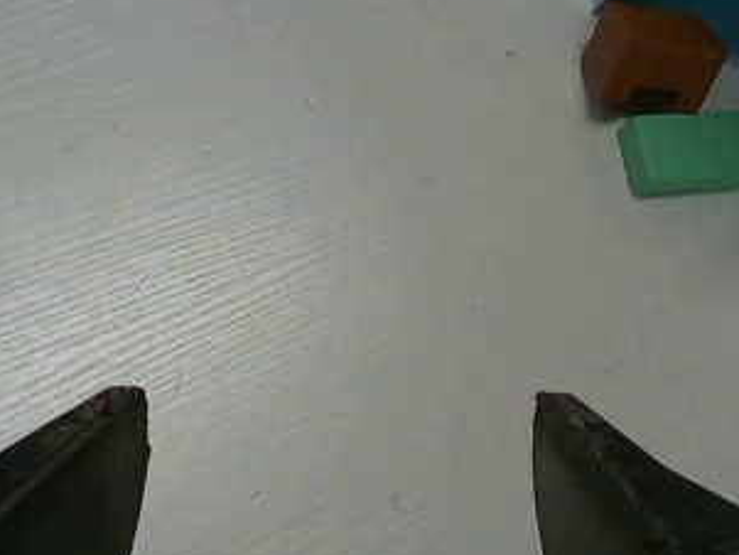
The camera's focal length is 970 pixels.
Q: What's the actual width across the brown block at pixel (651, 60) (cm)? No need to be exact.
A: 5 centimetres, roughly.
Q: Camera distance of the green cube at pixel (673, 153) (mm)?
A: It's 389 millimetres away.
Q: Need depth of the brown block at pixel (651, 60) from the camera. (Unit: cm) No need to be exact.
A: It's 37 centimetres away.
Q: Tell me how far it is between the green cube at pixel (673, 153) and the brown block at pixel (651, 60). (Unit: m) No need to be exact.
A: 0.04 metres or so.
